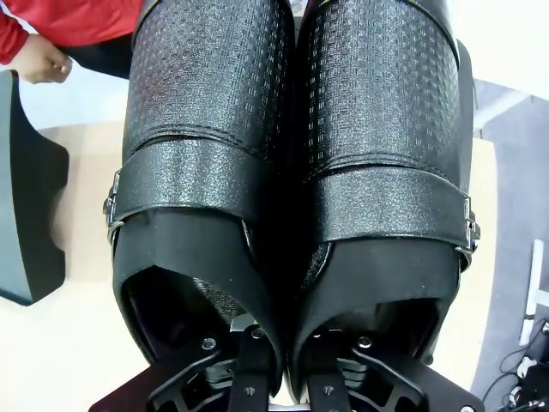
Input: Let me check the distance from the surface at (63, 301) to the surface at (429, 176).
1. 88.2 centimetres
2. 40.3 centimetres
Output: 2
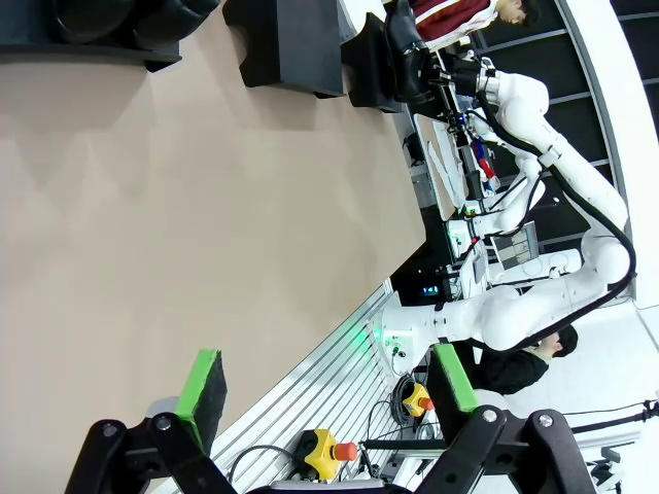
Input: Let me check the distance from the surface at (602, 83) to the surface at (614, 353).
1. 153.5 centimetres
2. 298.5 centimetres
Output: 2
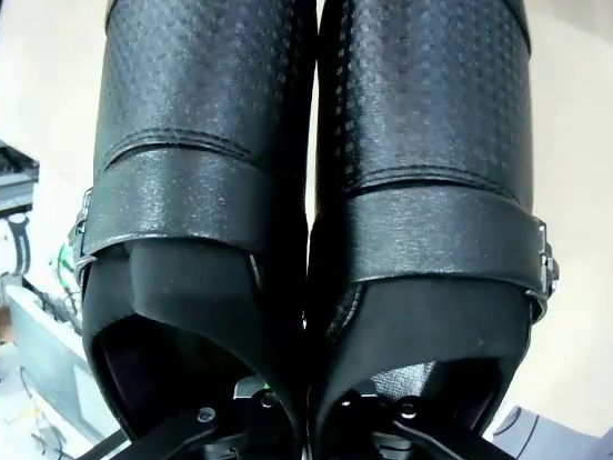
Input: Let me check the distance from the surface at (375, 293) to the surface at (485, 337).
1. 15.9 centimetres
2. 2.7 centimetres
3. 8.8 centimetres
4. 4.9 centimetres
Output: 2
